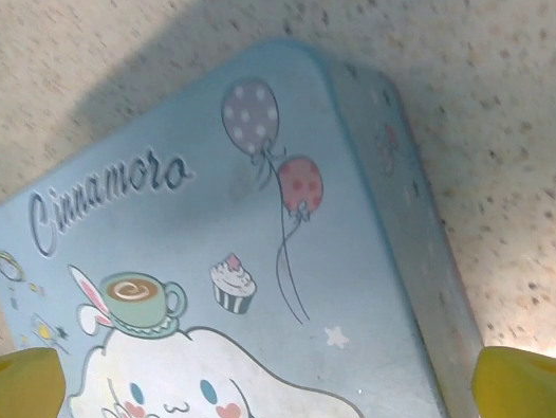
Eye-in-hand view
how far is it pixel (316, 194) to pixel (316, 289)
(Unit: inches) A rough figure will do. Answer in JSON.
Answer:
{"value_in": 1}
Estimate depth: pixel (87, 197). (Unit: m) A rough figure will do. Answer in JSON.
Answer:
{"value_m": 0.13}
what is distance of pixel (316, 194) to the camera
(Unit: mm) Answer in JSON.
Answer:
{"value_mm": 96}
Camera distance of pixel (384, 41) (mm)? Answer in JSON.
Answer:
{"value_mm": 151}
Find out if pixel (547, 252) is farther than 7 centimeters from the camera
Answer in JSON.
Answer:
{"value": true}
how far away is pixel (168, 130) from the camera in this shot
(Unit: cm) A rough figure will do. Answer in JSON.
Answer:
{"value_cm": 11}
